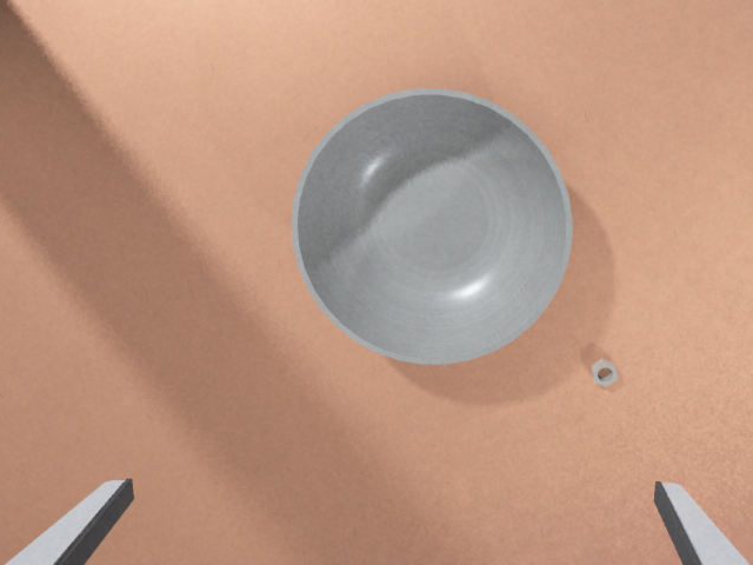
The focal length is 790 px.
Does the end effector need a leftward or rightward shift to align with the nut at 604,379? Right.
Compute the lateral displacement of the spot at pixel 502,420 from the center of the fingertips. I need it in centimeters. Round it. Right by 4 cm.
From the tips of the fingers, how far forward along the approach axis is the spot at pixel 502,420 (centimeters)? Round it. 30 cm.
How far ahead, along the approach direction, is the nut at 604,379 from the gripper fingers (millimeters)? 292 mm.
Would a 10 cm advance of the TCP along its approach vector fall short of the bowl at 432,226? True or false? True.
